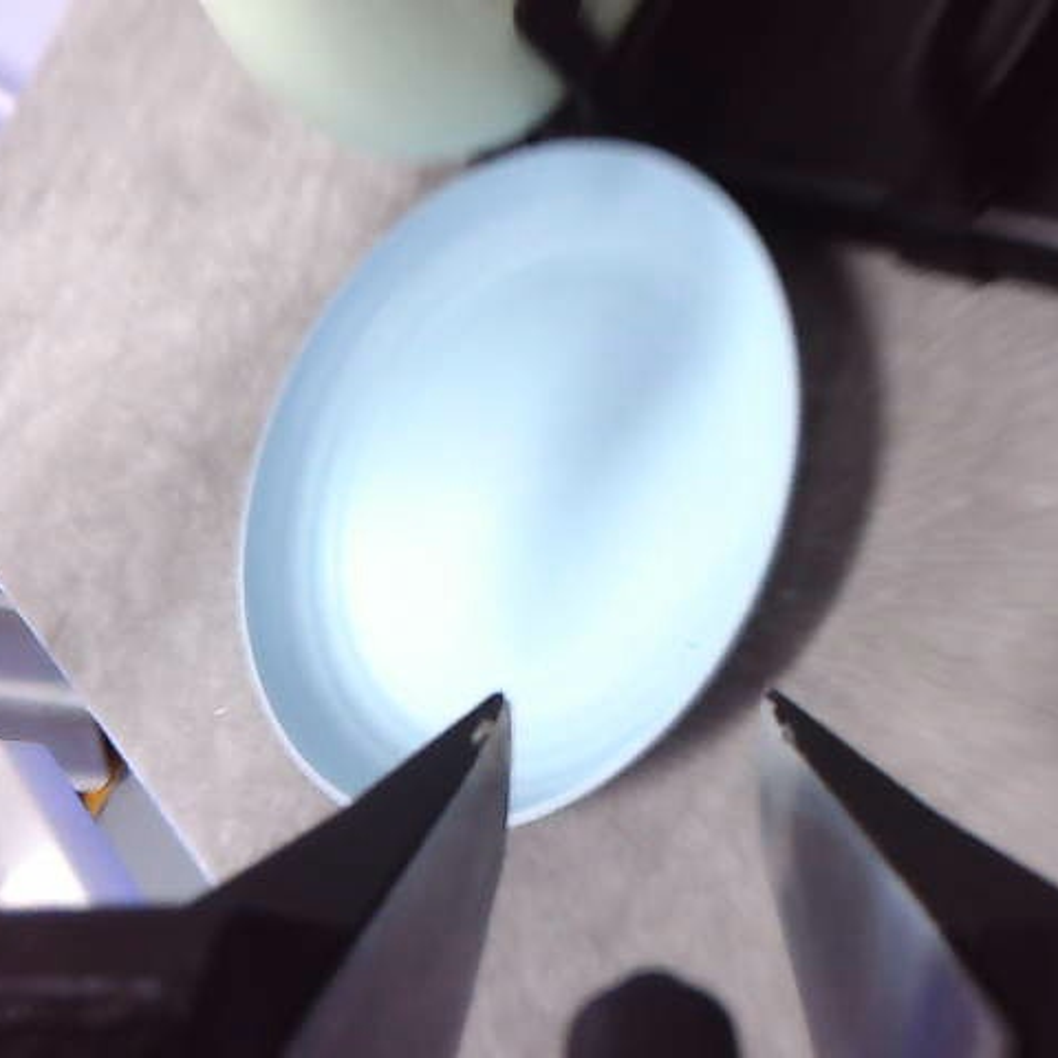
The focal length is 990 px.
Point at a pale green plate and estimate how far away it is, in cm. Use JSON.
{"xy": [389, 65], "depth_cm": 24.8}
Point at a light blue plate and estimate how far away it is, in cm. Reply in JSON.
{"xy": [519, 466], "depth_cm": 30.6}
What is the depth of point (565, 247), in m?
0.317
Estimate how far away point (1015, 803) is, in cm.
20.7
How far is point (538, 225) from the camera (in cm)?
32.1
